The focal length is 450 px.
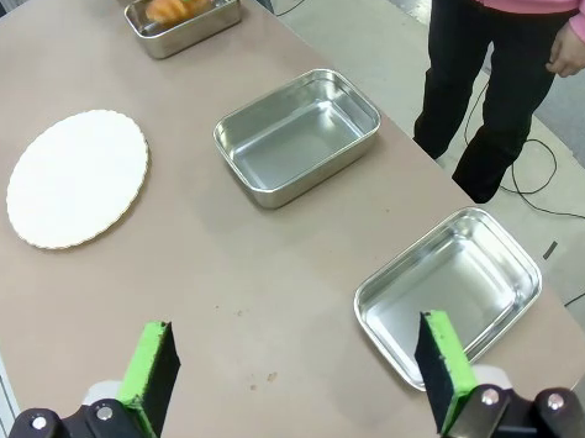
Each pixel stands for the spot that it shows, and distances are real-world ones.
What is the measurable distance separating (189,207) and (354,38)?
1.682m

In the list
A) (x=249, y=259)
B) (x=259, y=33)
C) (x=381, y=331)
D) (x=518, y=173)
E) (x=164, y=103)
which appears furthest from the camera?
(x=518, y=173)

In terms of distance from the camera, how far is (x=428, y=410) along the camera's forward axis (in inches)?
16.34

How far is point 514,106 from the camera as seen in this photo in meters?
0.966

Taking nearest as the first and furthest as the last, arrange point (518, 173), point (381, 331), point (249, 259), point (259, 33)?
point (381, 331) → point (249, 259) → point (259, 33) → point (518, 173)

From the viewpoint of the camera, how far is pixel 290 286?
19.23 inches

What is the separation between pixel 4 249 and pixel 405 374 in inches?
21.20

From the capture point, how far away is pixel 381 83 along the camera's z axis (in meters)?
1.807

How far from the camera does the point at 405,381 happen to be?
0.432 metres

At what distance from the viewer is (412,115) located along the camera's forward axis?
171.2 cm

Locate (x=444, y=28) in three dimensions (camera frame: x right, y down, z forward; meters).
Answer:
(0.367, -0.449, 0.955)

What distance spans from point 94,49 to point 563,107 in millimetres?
1843

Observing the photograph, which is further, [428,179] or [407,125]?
[407,125]

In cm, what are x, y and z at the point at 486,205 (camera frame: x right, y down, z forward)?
(69.7, -4.5, 149.6)

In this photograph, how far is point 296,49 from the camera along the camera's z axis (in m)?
0.660

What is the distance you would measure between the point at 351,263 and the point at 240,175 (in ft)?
0.527

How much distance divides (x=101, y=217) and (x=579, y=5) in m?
0.847

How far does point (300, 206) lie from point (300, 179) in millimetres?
45

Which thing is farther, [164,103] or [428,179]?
[164,103]

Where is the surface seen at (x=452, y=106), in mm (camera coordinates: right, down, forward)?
(448, -309, 1163)

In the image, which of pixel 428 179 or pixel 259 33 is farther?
pixel 259 33

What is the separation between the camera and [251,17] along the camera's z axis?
2.313 ft

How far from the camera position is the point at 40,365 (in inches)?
17.96
